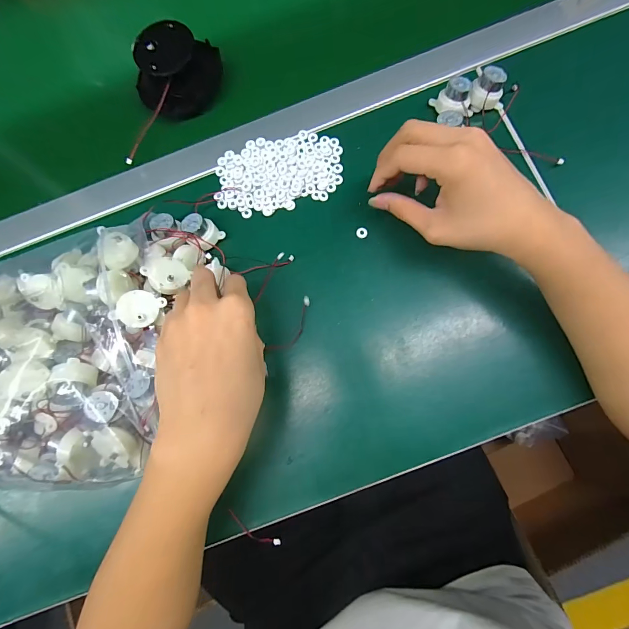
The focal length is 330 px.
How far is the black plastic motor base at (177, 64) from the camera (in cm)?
35.3
